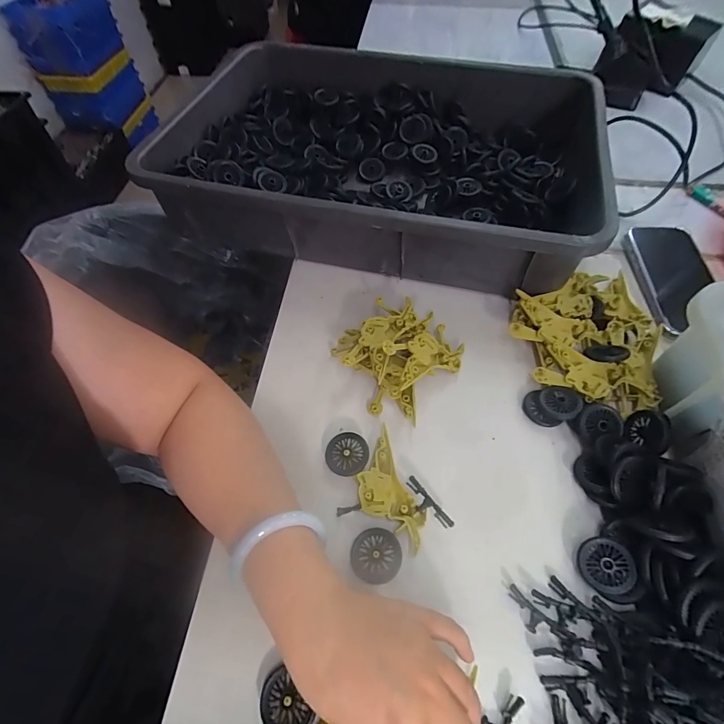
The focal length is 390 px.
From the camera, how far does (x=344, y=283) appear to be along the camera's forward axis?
45.1 centimetres

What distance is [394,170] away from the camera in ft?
1.786

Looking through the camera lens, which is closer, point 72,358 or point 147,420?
point 72,358

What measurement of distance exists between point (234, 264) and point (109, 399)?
49.8cm

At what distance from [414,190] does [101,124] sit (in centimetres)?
181.7

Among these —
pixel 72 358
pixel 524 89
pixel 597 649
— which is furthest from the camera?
pixel 524 89

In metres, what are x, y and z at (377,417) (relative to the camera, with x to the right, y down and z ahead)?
(0.014, 0.053, 0.370)

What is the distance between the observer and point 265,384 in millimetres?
387

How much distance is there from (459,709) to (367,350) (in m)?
0.261

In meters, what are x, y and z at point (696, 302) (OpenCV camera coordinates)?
(0.277, -0.049, 0.323)

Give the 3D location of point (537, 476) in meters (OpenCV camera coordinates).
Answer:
(0.152, 0.099, 0.339)

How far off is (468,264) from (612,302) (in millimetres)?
161

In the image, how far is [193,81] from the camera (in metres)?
2.244

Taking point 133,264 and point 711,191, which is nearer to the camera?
point 711,191

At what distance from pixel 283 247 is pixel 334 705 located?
1.357 feet

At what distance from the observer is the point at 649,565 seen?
276 mm

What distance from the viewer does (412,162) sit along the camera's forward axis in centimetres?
54.2

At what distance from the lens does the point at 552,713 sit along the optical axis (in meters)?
0.256

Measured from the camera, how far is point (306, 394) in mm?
384

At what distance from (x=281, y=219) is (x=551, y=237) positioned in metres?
0.261

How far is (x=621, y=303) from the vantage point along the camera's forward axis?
1.344ft

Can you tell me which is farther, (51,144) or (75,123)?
(75,123)

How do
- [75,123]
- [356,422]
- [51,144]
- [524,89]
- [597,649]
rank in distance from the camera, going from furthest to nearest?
[75,123] → [51,144] → [524,89] → [356,422] → [597,649]
